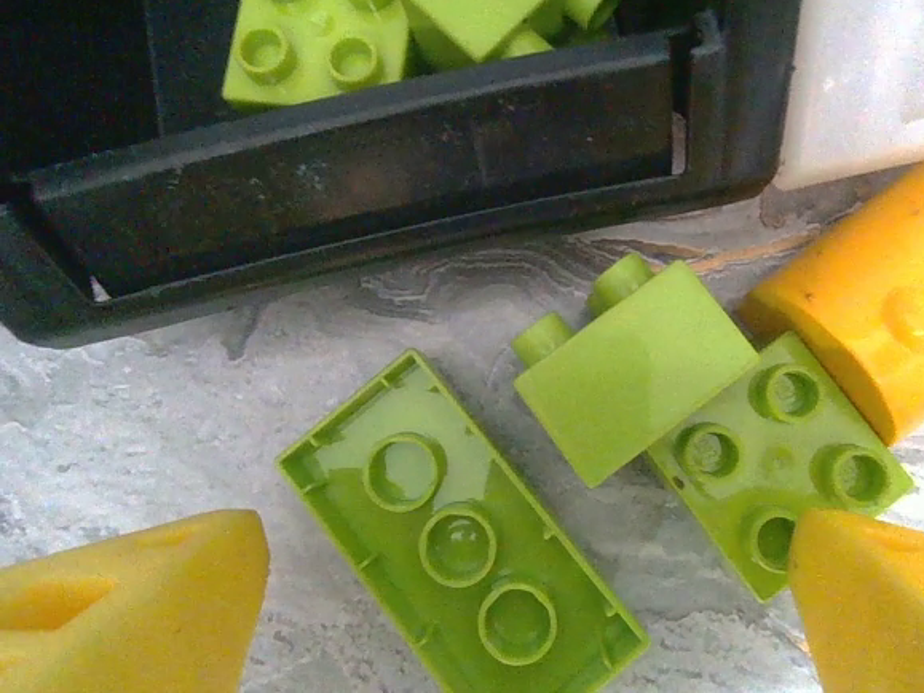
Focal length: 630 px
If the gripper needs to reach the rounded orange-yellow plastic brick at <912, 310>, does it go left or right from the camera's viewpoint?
right

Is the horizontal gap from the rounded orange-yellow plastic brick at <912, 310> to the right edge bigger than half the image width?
no

